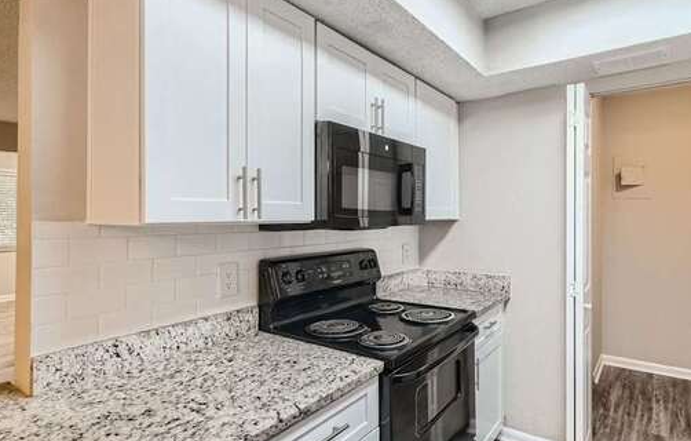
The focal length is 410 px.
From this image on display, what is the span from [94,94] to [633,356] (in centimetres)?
437

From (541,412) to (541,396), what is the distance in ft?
0.32

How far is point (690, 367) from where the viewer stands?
3.32 metres

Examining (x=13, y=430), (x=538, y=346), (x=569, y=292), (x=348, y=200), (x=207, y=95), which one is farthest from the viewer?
(x=538, y=346)

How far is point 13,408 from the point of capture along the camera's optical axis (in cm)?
114

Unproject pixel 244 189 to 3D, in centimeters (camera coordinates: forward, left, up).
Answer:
(136, 32, 10)

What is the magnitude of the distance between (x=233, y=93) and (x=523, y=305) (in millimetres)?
2057

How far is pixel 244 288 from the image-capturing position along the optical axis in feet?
5.74

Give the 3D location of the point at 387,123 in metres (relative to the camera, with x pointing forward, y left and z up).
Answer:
(2.02, -0.21, 0.48)

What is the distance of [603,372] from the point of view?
353 cm

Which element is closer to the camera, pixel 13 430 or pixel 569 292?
pixel 13 430

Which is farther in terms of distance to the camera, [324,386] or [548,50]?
[548,50]

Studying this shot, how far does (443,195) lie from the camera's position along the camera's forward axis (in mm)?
2529

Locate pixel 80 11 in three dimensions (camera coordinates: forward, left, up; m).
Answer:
(1.32, 0.80, 0.64)

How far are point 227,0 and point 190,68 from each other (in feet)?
0.91

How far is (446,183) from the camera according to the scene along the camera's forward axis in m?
2.56

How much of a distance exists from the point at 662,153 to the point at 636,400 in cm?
206

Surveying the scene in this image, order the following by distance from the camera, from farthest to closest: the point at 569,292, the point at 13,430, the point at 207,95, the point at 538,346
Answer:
1. the point at 538,346
2. the point at 569,292
3. the point at 207,95
4. the point at 13,430

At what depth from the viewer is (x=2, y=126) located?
5608mm

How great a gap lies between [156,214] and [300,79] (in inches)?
28.7

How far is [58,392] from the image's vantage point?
4.01 feet

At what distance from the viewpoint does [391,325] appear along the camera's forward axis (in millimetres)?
1855

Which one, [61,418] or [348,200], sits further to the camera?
[348,200]
